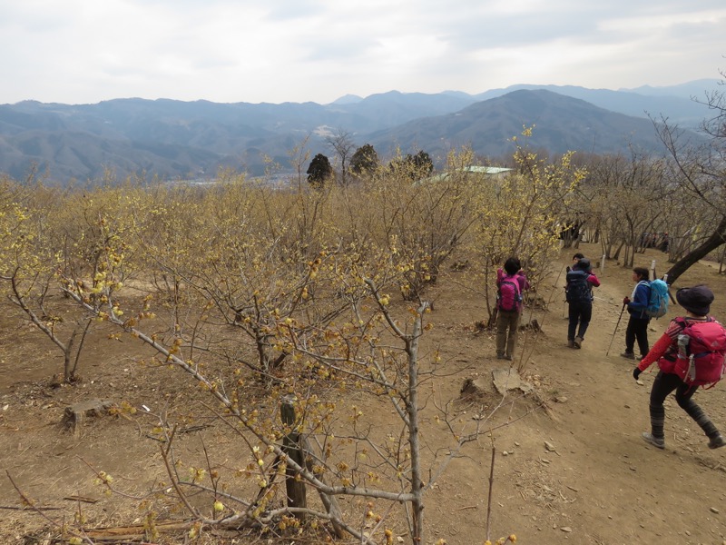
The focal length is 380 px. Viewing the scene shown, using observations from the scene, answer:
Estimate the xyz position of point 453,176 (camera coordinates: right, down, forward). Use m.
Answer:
(2.78, -2.95, 11.59)

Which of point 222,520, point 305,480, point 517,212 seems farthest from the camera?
point 517,212

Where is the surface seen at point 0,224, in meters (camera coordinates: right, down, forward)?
(-6.74, -0.89, 7.00)

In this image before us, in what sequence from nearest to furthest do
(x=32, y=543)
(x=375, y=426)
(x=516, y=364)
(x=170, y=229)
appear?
1. (x=32, y=543)
2. (x=375, y=426)
3. (x=516, y=364)
4. (x=170, y=229)

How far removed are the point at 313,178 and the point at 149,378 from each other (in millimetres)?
21354

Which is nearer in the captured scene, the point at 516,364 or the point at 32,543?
the point at 32,543

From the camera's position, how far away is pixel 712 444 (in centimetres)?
449

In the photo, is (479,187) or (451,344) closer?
(451,344)

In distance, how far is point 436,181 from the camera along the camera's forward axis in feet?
40.1

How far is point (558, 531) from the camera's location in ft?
12.1

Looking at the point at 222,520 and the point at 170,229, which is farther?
the point at 170,229

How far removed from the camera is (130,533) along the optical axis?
3311 millimetres

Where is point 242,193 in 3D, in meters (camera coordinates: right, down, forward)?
(-4.85, -3.20, 15.20)

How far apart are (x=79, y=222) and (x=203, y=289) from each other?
12.7 m

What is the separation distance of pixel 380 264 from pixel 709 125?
11.0m

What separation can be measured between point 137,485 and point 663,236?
2474 centimetres

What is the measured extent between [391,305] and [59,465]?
8018mm

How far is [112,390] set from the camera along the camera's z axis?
6750mm

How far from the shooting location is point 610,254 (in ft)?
62.7

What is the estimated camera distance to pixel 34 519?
12.5ft

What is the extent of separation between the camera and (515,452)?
187 inches

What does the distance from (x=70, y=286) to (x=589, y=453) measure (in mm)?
5727

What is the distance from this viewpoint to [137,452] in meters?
5.00
